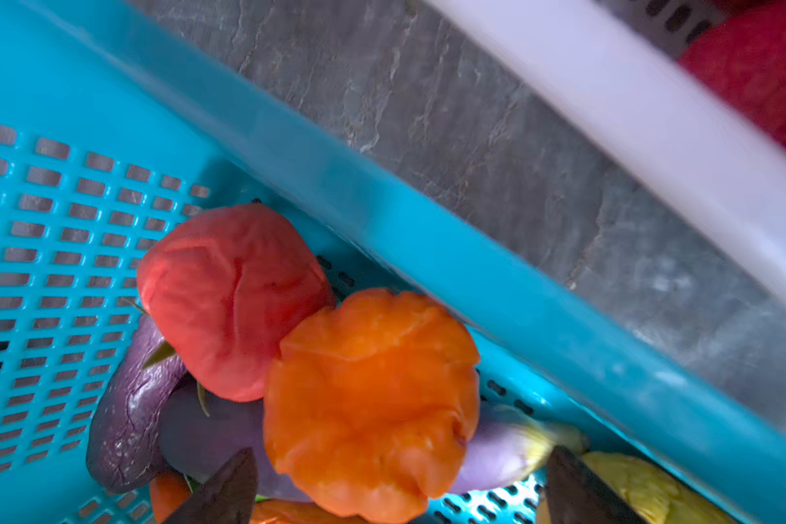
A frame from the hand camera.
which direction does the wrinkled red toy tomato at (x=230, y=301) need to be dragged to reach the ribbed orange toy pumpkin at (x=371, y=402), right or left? right
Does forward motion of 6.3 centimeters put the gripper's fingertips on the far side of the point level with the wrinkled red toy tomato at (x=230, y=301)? Yep.
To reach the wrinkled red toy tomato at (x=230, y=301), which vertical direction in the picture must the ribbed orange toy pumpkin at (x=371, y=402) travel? up
